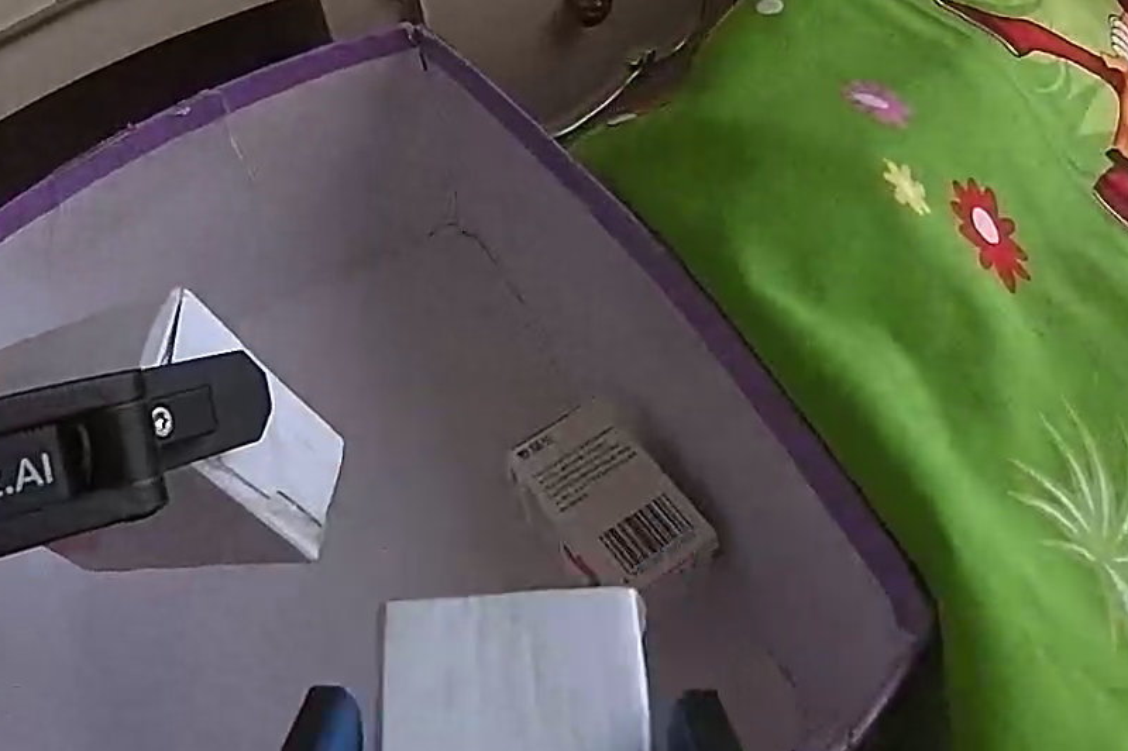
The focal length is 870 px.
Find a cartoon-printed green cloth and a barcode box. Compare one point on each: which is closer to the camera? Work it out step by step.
Cartoon-printed green cloth: pixel (1101, 226), depth ≈ 23.2 cm
Barcode box: pixel (623, 524), depth ≈ 27.6 cm
Compare the depths: 23.2 < 27.6
Closer to the camera: cartoon-printed green cloth
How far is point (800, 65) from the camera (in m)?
0.237
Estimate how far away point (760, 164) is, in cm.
22.0
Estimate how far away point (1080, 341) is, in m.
0.207
